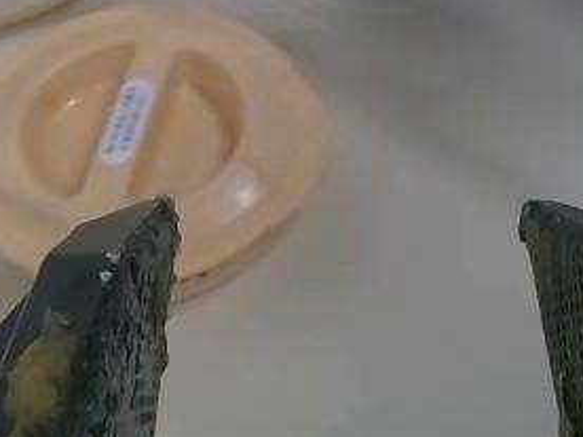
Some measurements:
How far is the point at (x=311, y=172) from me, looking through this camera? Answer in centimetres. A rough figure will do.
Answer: 29cm.
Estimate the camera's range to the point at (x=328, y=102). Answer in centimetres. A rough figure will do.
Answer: 33cm.
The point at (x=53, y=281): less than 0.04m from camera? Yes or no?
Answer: No.
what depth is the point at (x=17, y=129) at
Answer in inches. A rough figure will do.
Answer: 11in.
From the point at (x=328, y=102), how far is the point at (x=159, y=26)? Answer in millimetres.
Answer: 73mm.
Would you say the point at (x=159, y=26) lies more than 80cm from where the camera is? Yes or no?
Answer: No.
